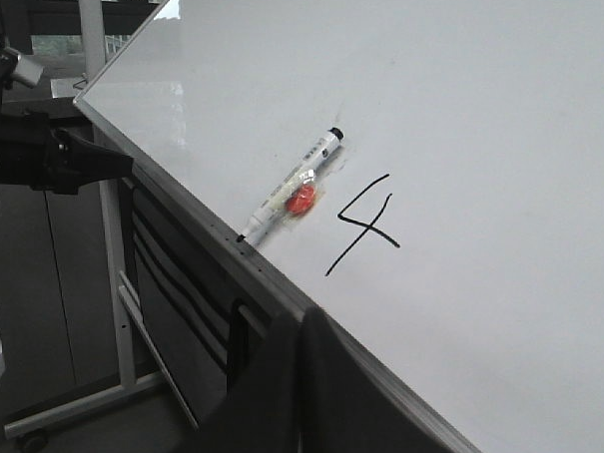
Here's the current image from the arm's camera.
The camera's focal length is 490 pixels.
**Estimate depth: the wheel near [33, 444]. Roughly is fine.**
about 128 cm

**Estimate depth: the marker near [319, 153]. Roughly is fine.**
about 42 cm

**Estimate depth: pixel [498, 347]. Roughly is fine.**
about 27 cm

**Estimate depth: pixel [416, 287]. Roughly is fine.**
about 32 cm

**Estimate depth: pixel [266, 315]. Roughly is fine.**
about 41 cm

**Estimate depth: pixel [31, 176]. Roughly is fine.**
about 44 cm

